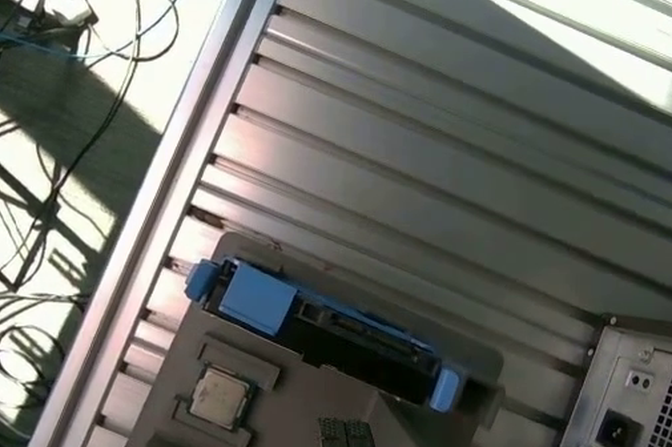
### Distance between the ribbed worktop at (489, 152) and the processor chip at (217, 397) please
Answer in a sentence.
Going straight from the ribbed worktop to the processor chip covers 257 millimetres.

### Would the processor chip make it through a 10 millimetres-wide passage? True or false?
False.

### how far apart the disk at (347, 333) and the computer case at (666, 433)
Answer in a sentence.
Taking depth into account, the disk and the computer case are 219 millimetres apart.

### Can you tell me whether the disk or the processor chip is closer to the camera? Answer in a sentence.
Out of the disk and the processor chip, closest to the camera is the disk.

